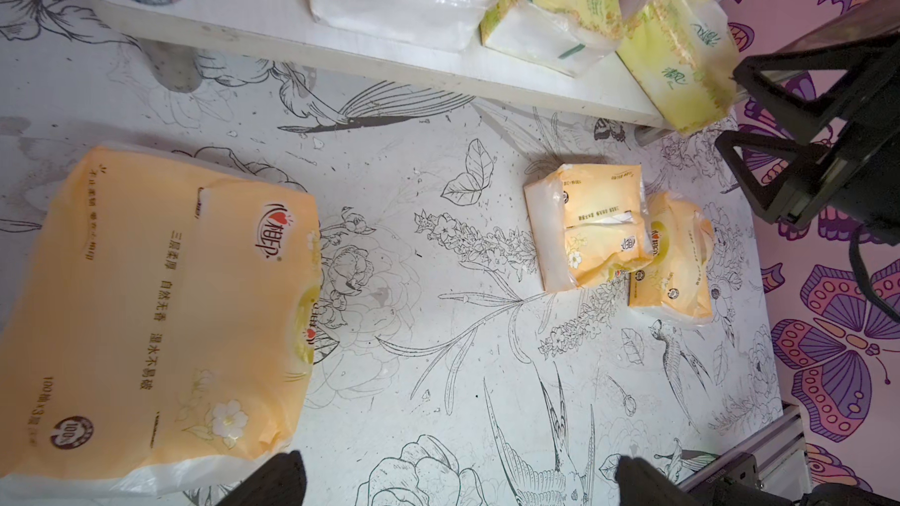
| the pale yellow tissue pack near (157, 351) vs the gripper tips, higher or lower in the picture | higher |
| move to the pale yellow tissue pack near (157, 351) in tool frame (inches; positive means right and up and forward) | [-4.9, +0.1, +1.9] |
